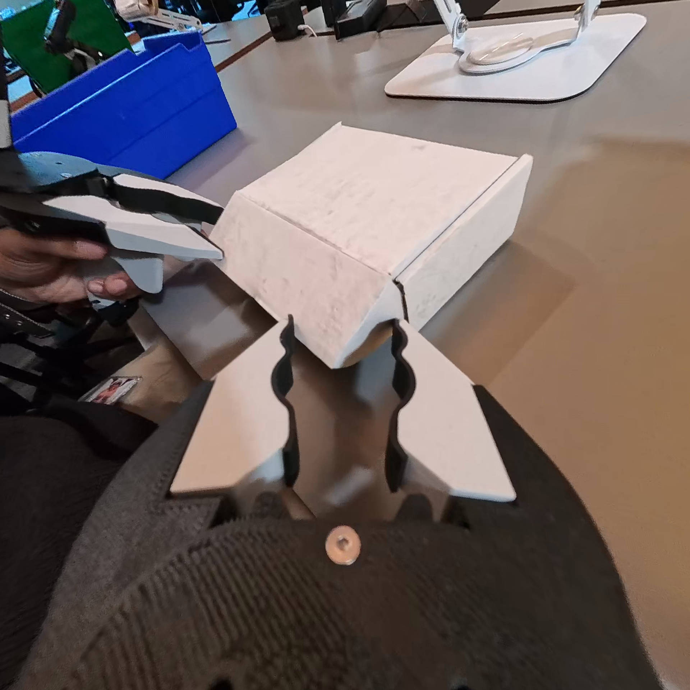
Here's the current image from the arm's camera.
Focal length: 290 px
**Question:** Estimate, in the real 3D scene, the distance from point (x=226, y=434) to point (x=353, y=162).
A) 186 millimetres
B) 321 millimetres
**Answer:** A) 186 millimetres

**Question:** Guess how far point (x=122, y=203) is from the lens.
A) 218 millimetres
B) 99 millimetres
**Answer:** A) 218 millimetres

**Question:** How far off is point (x=186, y=73) from whoever took this picture?
A) 365 millimetres
B) 713 millimetres
**Answer:** A) 365 millimetres

**Question:** Is point (x=353, y=162) at less than 100 millimetres from the camera?
A) Yes
B) No
**Answer:** B) No

**Question:** Depth reading at point (x=91, y=471)?
A) 433 millimetres
B) 94 millimetres
C) 929 millimetres
D) 202 millimetres
**Answer:** D) 202 millimetres

